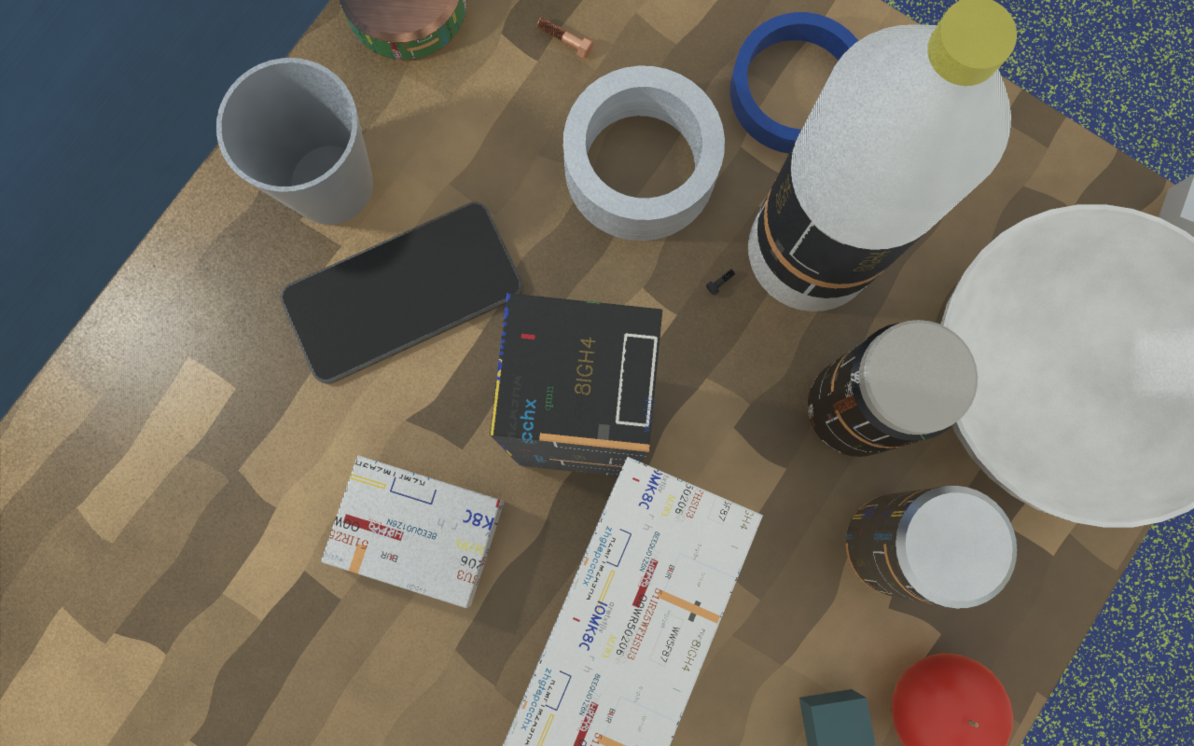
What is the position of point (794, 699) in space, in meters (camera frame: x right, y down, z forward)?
(0.126, 0.210, 0.671)

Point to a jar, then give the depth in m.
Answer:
(894, 389), 0.558 m

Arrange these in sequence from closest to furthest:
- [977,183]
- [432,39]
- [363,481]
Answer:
[977,183]
[363,481]
[432,39]

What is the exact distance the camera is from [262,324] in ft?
2.318

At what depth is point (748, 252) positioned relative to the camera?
0.716 meters

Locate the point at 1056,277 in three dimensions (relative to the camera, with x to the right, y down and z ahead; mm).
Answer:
(306, -64, 697)

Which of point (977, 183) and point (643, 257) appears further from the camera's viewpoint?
point (643, 257)

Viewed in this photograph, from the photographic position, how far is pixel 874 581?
25.33 inches

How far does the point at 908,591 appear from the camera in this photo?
0.586 metres

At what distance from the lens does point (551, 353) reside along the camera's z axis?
1.601 feet

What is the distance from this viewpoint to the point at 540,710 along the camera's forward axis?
401 mm

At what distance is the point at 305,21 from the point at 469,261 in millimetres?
476

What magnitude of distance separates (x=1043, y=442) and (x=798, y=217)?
0.256m

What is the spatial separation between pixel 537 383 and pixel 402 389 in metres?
0.238

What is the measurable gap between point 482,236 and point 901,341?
29.2 cm

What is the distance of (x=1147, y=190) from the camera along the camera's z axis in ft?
2.379

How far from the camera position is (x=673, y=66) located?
73.7 cm

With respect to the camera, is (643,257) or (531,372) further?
(643,257)
